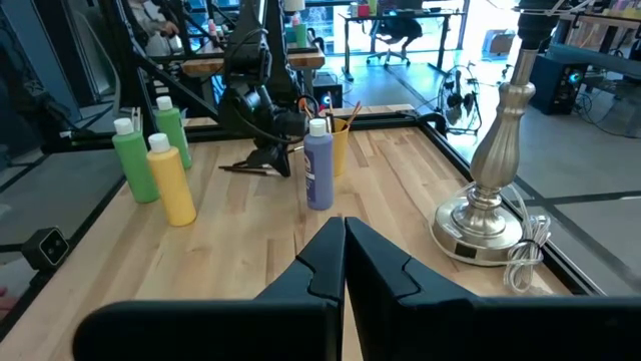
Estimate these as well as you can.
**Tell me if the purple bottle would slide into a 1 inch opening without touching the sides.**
no

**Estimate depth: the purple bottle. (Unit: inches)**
20.9

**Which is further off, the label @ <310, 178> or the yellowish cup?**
yellowish cup

